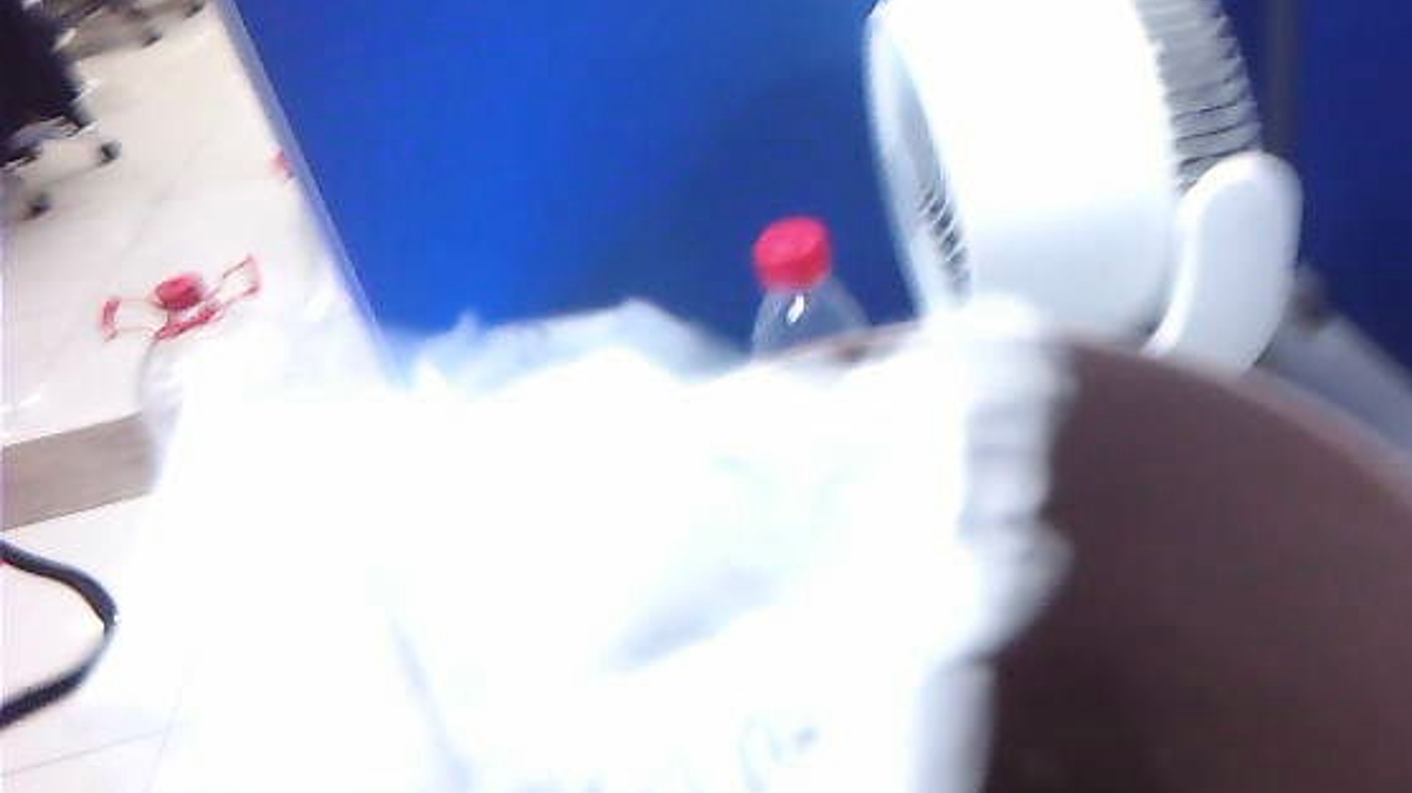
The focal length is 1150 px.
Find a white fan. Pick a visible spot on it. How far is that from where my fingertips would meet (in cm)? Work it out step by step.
Where the fingertips would meet: at (718, 726), depth: about 9.6 cm
White fan: at (1068, 135), depth: about 50.9 cm
Forward = object depth - fingertip depth = 50.9 - 9.6 = 41.3 cm
Right of the fingertips: about 11.6 cm
Down from the fingertips: about -10.0 cm
Distance = sqrt(forward^2 + right^2 + down^2) = sqrt(41.3^2 + 11.6^2 + (-10.0)^2) = 44.0 cm
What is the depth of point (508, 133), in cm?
66.4
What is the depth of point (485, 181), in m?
0.676
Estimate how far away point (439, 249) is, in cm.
68.9
